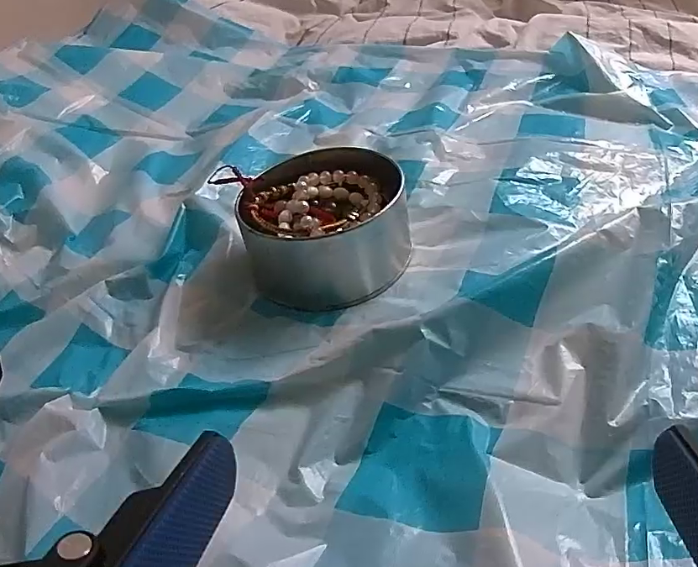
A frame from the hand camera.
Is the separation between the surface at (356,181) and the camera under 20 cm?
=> nope
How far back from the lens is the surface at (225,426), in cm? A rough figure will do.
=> Somewhere near 22 cm.
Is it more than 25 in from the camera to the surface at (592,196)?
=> nope
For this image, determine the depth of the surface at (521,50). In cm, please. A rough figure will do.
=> Looks like 52 cm.
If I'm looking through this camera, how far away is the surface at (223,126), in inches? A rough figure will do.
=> 19 in or so.
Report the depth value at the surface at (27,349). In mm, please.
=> It's about 288 mm away.
